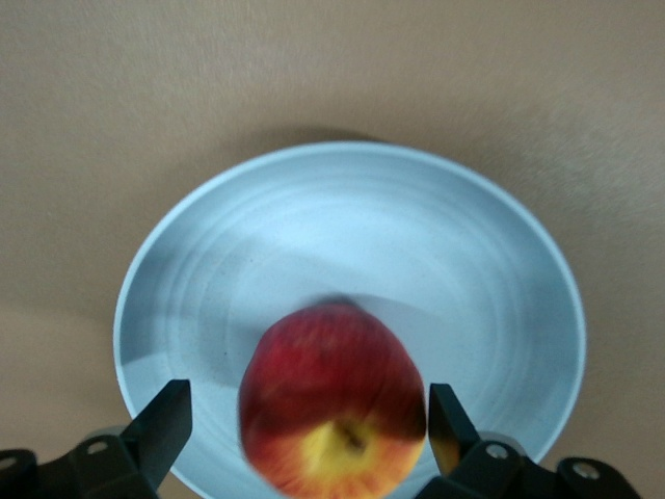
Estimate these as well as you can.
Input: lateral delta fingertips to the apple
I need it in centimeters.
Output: 0.9 cm right
